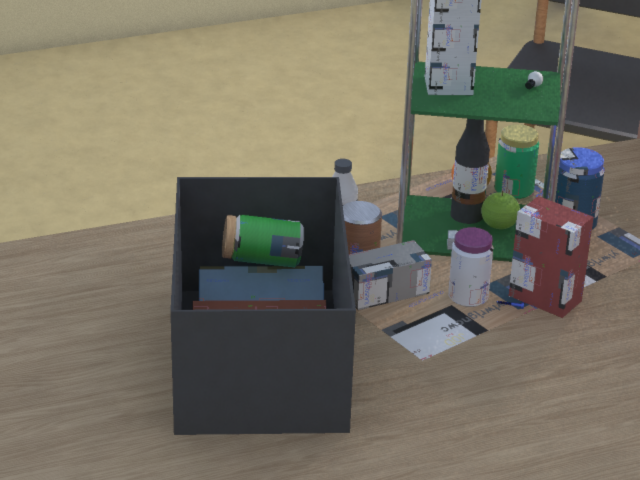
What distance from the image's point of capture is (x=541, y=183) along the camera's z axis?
9.813ft

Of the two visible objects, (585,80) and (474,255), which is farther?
(585,80)

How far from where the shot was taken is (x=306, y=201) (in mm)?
2562

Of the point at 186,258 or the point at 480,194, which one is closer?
the point at 186,258

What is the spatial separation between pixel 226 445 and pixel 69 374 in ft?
0.982

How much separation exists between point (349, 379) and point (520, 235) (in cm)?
46.7

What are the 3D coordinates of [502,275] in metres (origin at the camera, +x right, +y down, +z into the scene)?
(0.314, 0.061, 2.715)

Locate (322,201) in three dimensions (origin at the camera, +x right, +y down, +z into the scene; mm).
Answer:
(4, -62, 2564)

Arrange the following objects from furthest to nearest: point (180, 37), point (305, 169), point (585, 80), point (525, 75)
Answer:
point (180, 37) → point (305, 169) → point (585, 80) → point (525, 75)

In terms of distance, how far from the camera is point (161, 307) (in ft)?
8.548

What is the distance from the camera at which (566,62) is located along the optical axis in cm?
253.9

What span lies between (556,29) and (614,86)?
143.4 centimetres

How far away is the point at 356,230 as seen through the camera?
264.9 cm

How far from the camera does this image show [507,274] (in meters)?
2.719

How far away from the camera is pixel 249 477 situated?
2249 millimetres

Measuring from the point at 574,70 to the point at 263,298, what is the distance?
1620mm

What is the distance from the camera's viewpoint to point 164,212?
4148 millimetres
